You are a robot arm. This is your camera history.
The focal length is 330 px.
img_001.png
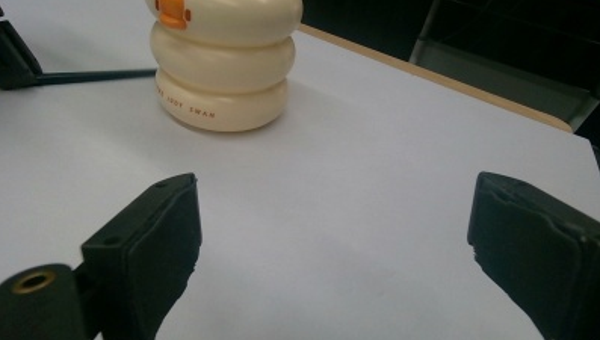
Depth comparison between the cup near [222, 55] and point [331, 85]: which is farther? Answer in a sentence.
That's point [331, 85].
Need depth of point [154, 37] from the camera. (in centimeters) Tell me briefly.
Looks like 21.6 cm.
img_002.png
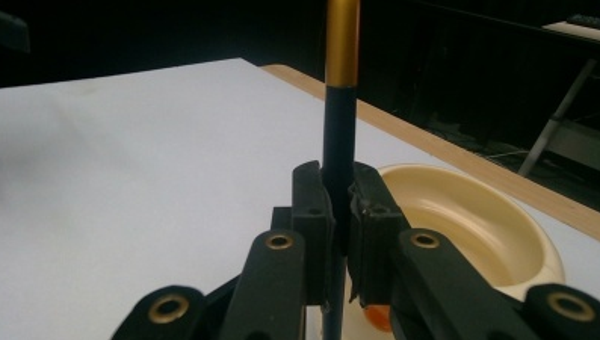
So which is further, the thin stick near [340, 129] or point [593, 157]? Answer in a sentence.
That would be point [593, 157].
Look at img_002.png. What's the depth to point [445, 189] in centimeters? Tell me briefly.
18.9 cm.
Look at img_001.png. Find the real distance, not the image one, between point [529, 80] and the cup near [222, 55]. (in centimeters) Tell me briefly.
Somewhere around 172.8 cm.
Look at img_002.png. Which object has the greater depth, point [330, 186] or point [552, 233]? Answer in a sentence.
Point [552, 233] sits farther back.
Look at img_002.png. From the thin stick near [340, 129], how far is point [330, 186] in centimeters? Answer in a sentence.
They're about 1.6 cm apart.
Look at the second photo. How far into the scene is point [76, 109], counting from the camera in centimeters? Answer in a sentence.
The camera is 38.5 cm from point [76, 109].
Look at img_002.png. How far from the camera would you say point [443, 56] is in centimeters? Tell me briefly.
Roughly 143.5 cm from the viewpoint.
